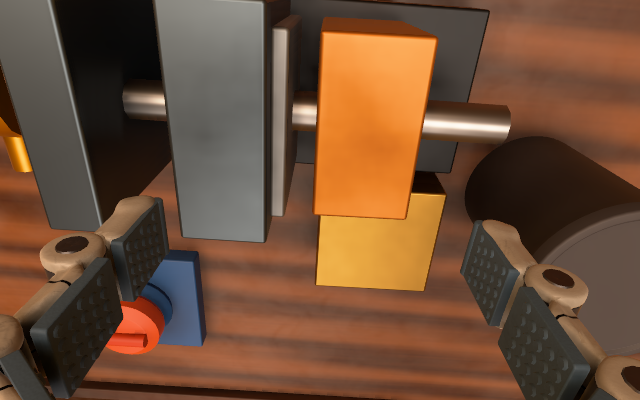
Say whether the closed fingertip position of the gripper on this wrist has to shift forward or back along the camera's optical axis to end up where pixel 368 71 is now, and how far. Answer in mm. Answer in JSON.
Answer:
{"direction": "forward", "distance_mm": 31}

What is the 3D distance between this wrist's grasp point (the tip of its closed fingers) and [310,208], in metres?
0.208

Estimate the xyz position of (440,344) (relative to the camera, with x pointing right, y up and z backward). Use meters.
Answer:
(0.130, -0.155, -0.423)

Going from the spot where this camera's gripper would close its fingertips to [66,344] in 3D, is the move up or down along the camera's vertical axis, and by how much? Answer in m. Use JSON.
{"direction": "down", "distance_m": 0.020}

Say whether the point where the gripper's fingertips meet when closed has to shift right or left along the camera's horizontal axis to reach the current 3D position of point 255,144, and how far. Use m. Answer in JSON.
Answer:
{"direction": "left", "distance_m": 0.027}

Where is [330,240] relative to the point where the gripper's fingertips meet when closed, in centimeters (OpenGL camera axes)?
(0.9, -1.8, -15.7)

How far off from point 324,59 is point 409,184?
73mm

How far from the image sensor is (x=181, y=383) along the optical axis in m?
0.462

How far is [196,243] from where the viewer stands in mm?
367

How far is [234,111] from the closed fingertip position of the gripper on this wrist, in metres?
0.066

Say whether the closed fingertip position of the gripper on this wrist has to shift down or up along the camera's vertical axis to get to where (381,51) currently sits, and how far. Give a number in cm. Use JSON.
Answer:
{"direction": "up", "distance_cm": 7.5}

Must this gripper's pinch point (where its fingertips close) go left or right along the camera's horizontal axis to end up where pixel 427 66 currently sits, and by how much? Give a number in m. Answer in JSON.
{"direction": "right", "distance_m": 0.047}

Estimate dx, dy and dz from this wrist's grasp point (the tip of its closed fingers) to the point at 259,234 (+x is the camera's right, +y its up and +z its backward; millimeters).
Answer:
(-29, -5, -54)

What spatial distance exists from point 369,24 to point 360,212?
0.097 m

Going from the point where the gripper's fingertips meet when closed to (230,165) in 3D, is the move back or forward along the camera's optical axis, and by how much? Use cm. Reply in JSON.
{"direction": "forward", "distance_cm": 3.7}

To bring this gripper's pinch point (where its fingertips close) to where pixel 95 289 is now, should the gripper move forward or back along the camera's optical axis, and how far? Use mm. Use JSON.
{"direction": "back", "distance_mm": 42}

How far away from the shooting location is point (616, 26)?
273mm

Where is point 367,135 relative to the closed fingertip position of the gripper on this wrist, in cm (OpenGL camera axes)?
(2.3, 4.2, -4.5)

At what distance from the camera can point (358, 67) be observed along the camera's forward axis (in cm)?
17.0

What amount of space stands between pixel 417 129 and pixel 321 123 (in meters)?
0.045
